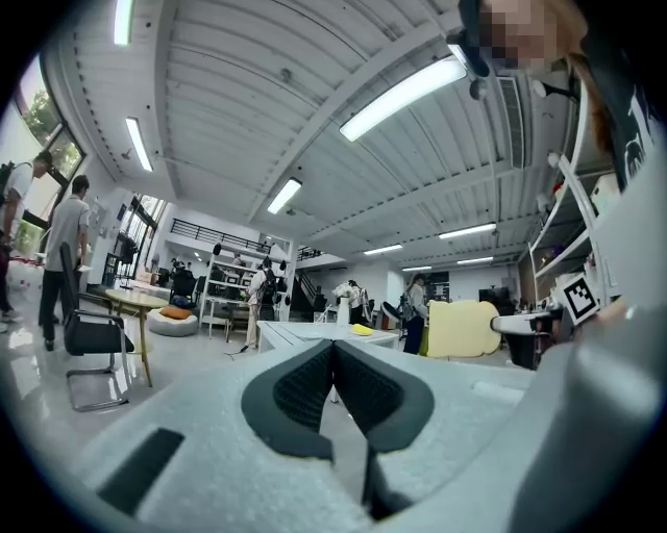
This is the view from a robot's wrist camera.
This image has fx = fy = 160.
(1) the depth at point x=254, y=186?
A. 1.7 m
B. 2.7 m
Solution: B
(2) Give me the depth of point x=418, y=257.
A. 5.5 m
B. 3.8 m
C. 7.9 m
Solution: A
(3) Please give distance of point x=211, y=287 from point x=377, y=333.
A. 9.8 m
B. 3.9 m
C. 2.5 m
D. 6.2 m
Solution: B
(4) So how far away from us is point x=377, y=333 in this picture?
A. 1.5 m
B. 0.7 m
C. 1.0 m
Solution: C
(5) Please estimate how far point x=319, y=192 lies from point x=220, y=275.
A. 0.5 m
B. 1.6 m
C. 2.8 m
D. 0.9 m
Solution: C
